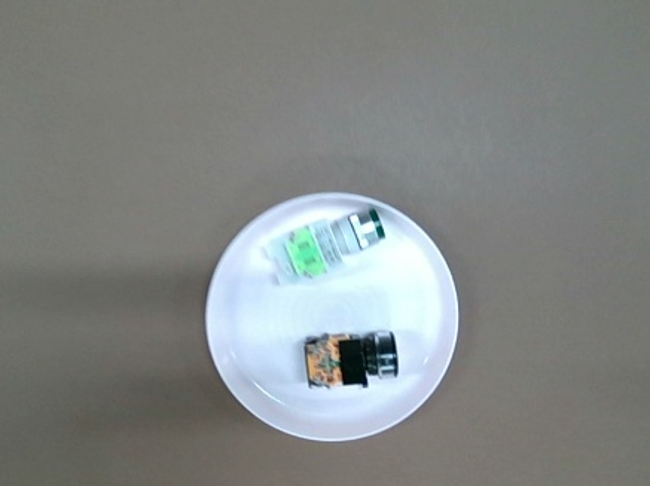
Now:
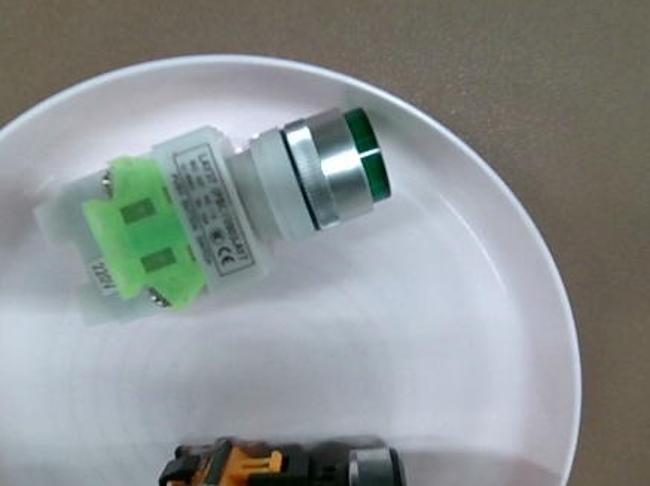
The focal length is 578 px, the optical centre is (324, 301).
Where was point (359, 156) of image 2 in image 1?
[374, 224]
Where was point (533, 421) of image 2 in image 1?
[443, 320]
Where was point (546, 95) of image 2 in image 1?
[441, 199]
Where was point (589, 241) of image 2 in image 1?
[462, 252]
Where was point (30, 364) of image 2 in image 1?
[251, 305]
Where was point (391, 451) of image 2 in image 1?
[390, 332]
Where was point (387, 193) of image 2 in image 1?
[384, 237]
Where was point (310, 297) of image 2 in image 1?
[357, 276]
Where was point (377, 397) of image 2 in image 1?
[384, 315]
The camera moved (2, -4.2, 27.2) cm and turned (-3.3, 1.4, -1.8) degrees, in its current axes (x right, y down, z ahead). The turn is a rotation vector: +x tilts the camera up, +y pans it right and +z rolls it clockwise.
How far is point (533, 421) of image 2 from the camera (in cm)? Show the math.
Match in image 1: (443, 320)
Lens distortion: small
Without the rotation = (443, 320) rotated by (3.3, -1.4, 1.8) degrees = (428, 290)
Disparity in y = 290 - 421 = -131 px
Pixels from centre = 290 - 301 = -11 px
Depth = (focal length · move down - pixels from centre · move ahead) / disparity = (578 · (-4.2) - (-11) · 27.2) / (-131) = (-2427.6 - (-299.2)) / (-131) = -2128.4 / (-131) = 16.2 cm
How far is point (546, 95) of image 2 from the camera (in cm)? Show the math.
Match in image 1: (441, 199)
Lens distortion: small
Without the rotation = (441, 199) rotated by (3.3, -1.4, 1.8) degrees = (431, 168)
Disparity in x = 431 - 546 = -115 px
Pixels from centre = 431 - 324 = 107 px
Depth = (focal length · move right - pixels from centre · move ahead) / disparity = (578 · 2 - 107 · 27.2) / (-115) = (1156 - 2910.4) / (-115) = -1754.4 / (-115) = 15.3 cm
